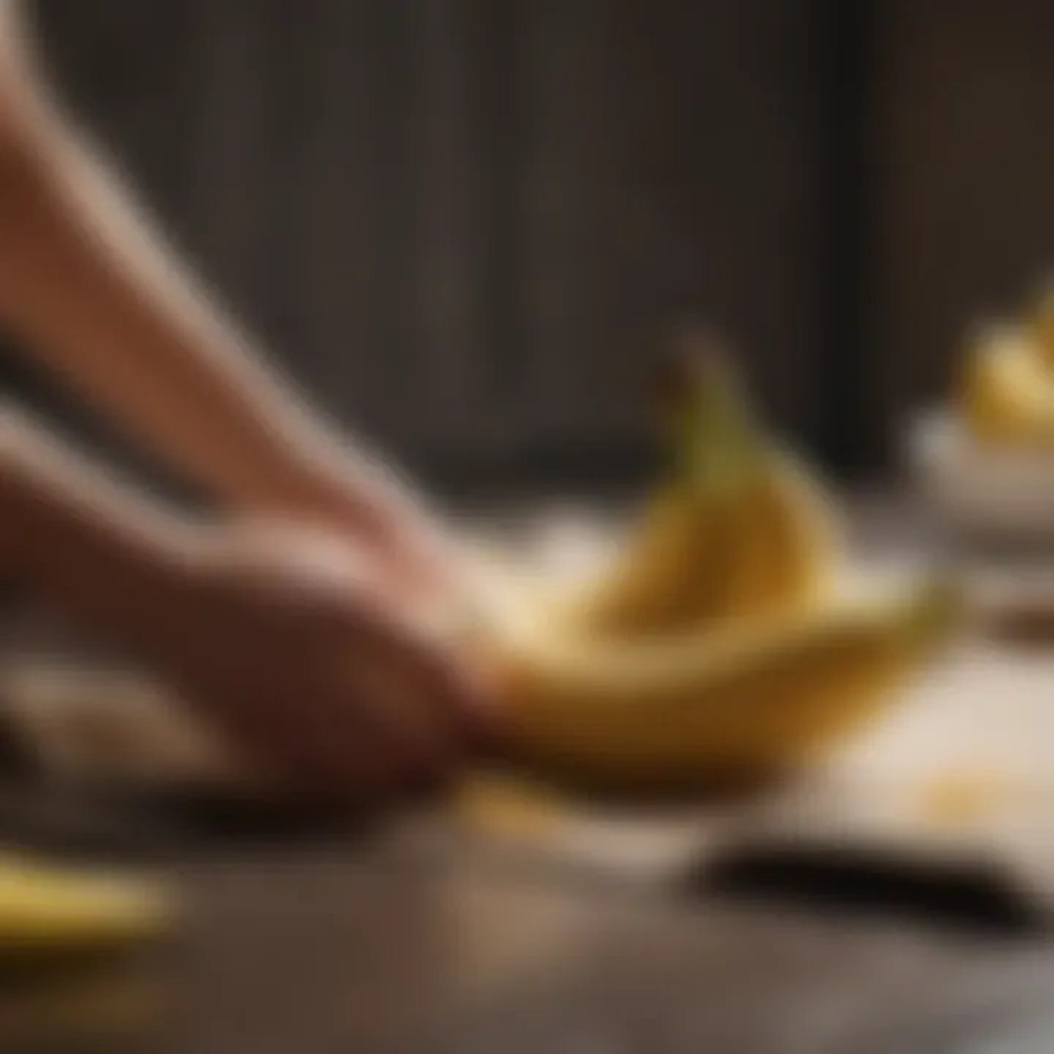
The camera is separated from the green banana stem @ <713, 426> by 4.7ft.
